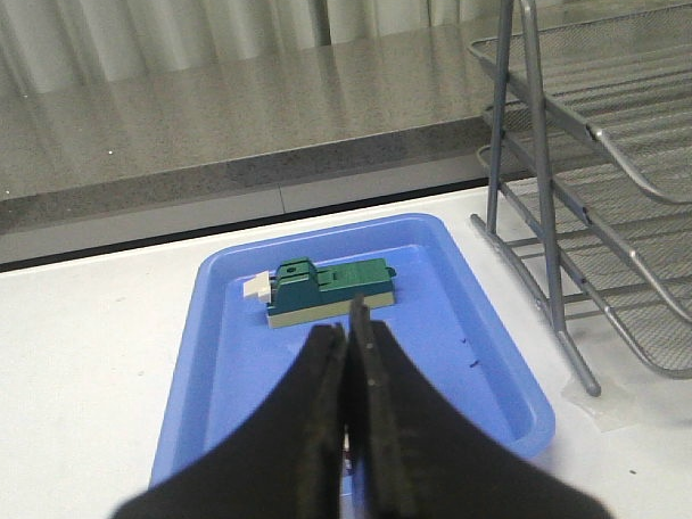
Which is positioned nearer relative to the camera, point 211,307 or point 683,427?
point 683,427

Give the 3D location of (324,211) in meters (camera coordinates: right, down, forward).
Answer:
(-0.027, -0.063, 0.721)

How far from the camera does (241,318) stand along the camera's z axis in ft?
1.802

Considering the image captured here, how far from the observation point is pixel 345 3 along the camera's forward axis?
1190 millimetres

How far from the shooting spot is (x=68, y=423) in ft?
1.536

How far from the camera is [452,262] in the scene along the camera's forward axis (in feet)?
1.724

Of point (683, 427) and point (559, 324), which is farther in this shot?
point (559, 324)

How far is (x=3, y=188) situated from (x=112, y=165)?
13.1 cm

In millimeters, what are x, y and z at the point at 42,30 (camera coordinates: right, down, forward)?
(-639, -484, 1164)

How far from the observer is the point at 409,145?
679 mm

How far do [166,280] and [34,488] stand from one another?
10.34 inches

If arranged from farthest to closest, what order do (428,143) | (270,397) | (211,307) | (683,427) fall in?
(428,143) > (211,307) > (683,427) > (270,397)

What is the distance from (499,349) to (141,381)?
0.305 metres

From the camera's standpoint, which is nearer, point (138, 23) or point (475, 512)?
point (475, 512)

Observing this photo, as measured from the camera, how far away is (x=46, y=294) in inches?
25.78

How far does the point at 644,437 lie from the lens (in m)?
0.376

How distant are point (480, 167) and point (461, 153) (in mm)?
37

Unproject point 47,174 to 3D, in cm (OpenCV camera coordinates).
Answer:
(-38.6, -11.0, 72.2)

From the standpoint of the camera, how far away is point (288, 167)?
26.78 inches

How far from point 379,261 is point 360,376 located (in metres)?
0.443

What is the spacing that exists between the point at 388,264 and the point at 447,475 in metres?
0.522

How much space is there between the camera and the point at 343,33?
1220mm

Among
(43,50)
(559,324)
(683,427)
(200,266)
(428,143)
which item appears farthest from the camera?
(43,50)
